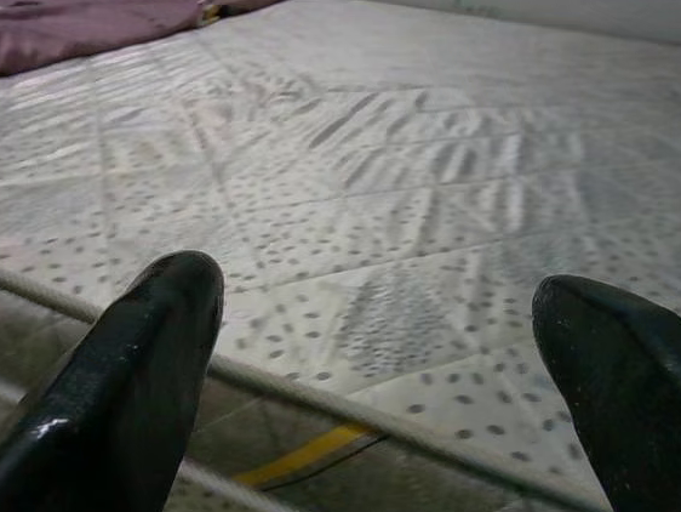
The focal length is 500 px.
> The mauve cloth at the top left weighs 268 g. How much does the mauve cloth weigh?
The mauve cloth weighs 268 g.
> I want to know how far point (16, 95) is from the camera. In cm, please. Digits only.
60.9
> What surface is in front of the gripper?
A pale, patterned quilted fabric surface.
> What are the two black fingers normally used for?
They are used for gripping and picking up objects.
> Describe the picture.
Two dark gripper fingers reach toward a pale quilted surface with dark spots and corded edging, with a mauve cloth at the top left.
